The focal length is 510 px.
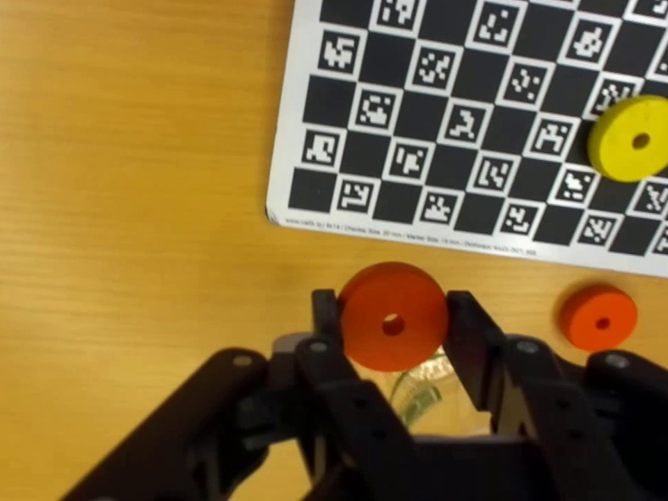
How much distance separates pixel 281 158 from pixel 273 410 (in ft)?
0.438

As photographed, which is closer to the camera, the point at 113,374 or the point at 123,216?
the point at 123,216

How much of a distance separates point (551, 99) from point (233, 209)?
0.148 metres

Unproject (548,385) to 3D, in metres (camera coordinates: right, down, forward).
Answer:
(0.043, 0.027, 0.106)

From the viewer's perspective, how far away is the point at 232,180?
23.4 centimetres

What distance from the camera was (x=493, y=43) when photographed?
0.212 m

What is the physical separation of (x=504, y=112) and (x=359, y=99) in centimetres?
6.3

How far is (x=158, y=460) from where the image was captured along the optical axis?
0.086m

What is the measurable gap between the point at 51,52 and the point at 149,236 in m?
0.088

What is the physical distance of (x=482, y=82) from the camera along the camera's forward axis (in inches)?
8.60

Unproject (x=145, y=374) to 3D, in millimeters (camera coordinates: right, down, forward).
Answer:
(-103, 67, 270)

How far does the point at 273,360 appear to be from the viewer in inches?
5.02

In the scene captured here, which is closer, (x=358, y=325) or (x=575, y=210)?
(x=358, y=325)

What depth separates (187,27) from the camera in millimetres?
208

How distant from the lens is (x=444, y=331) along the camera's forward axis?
0.168 metres

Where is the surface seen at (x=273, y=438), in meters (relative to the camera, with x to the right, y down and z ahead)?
(-0.014, 0.044, 0.119)

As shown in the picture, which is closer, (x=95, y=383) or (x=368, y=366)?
(x=368, y=366)

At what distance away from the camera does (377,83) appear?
21.4cm

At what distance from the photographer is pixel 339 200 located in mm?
236

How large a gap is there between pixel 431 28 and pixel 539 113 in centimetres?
6.1

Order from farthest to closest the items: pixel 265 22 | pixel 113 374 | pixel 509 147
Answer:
pixel 113 374, pixel 509 147, pixel 265 22

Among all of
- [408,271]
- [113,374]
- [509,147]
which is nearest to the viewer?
[408,271]

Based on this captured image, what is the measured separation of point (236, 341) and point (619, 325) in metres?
0.201
